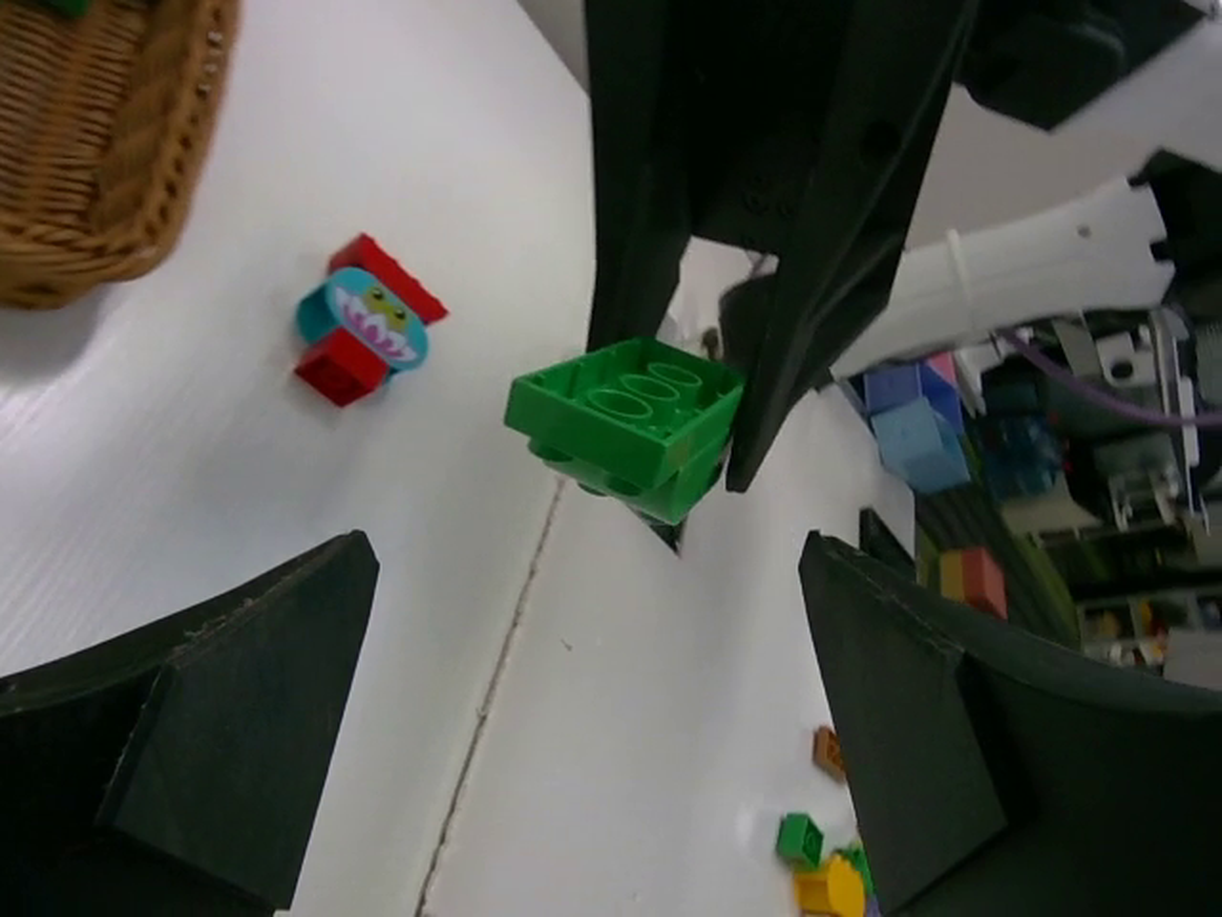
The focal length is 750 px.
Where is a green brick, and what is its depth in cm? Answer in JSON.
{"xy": [799, 839], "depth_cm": 58.1}
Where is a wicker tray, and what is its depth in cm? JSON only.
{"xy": [107, 90], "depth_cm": 32.9}
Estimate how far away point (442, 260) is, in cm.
47.6
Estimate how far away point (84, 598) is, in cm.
28.3
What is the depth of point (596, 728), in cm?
46.9
